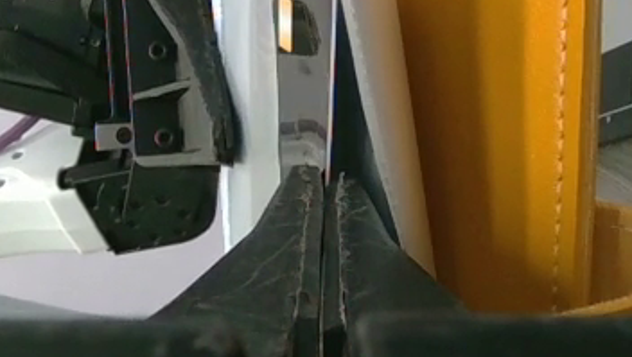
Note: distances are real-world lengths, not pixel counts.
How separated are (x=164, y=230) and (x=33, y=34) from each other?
120 mm

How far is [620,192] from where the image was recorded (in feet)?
1.29

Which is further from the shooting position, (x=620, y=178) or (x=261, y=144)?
(x=620, y=178)

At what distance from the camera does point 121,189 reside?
0.39 meters

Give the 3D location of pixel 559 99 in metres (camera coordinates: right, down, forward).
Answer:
(0.038, -0.012, 0.118)

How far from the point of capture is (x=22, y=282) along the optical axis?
85.8 cm

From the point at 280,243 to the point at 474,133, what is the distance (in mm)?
44

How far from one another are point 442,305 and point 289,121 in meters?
0.08

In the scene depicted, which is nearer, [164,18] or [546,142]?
[546,142]

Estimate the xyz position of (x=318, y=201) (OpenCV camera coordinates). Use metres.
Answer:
(0.001, 0.003, 0.123)

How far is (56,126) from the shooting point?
0.41 m

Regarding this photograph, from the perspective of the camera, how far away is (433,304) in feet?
0.28

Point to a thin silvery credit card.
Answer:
(304,69)

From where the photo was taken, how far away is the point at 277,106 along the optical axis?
17.2 centimetres

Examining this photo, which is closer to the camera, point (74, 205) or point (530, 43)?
point (530, 43)

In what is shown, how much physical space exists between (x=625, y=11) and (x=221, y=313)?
0.36 meters

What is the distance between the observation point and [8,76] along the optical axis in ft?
1.14

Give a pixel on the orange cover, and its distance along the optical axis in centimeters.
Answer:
[500, 115], 12.6 centimeters

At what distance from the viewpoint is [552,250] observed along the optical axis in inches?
4.92
